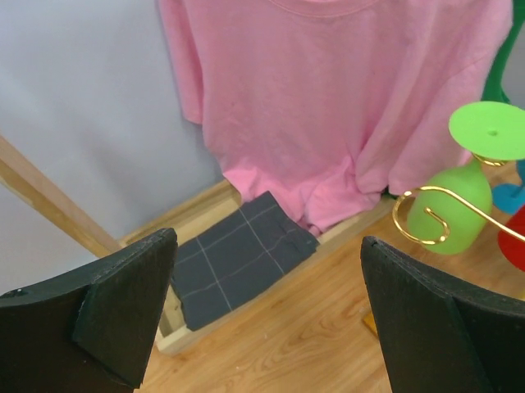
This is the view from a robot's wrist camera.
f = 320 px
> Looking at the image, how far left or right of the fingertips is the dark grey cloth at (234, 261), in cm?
left: 6.2 centimeters
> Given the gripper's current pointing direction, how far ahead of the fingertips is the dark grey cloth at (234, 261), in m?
0.193 meters
